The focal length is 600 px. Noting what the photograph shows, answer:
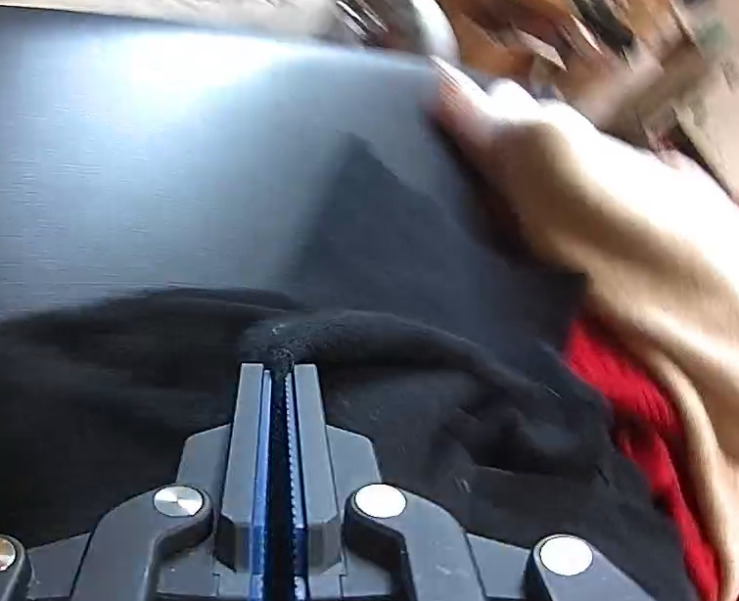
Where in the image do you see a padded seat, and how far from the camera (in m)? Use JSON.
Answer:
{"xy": [55, 164], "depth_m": 0.243}

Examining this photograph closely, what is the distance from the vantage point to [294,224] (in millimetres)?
325

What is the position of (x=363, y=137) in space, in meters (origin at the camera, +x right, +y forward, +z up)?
(-0.003, 0.417, 0.115)

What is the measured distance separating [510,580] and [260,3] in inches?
28.44

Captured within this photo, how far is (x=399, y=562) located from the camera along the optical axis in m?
0.074

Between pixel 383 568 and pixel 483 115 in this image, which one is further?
pixel 483 115

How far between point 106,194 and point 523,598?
0.247 metres

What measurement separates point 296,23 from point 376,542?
0.757 m

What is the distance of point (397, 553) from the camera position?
75 mm

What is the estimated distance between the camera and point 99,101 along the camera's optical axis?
0.908 ft

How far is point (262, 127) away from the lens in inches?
13.77

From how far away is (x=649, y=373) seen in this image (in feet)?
1.372

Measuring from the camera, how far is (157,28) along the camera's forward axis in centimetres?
33.6

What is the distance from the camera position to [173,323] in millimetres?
223

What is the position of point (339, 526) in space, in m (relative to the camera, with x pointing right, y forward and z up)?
(-0.003, 0.079, -0.031)

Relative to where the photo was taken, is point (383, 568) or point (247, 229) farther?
point (247, 229)

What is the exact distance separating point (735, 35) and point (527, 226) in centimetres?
275.5

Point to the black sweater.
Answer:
(114, 399)

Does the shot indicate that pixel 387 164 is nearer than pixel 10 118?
No
